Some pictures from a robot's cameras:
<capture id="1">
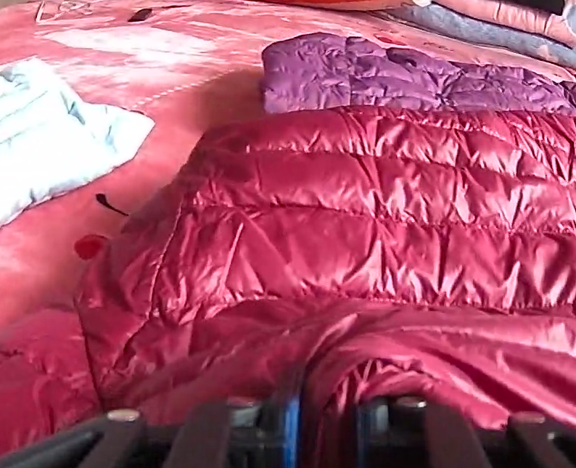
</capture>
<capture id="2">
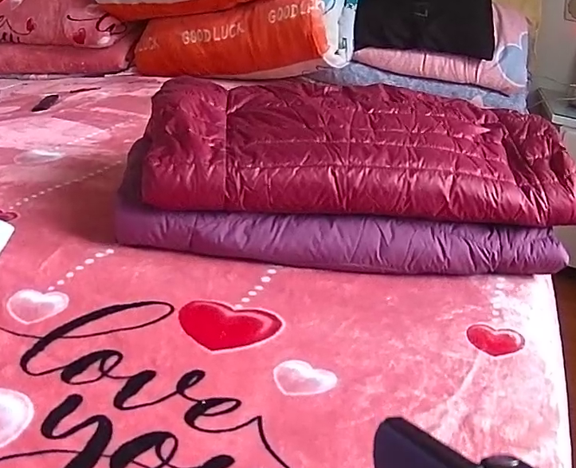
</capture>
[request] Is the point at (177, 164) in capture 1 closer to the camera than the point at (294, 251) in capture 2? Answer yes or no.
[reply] yes
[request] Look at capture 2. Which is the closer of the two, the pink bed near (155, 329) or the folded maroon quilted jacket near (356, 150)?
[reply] pink bed
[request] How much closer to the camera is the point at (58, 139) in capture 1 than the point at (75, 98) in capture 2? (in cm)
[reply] 87.4
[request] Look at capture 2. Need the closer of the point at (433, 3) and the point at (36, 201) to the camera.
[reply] point at (36, 201)
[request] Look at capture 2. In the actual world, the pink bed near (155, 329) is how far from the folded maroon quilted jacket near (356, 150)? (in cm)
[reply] 26.6
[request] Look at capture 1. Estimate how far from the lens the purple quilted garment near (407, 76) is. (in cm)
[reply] 61.2
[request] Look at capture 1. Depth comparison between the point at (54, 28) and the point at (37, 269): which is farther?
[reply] point at (54, 28)
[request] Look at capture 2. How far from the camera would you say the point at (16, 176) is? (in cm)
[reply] 79.4
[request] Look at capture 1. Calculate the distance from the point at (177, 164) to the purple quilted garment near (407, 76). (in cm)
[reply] 29.2
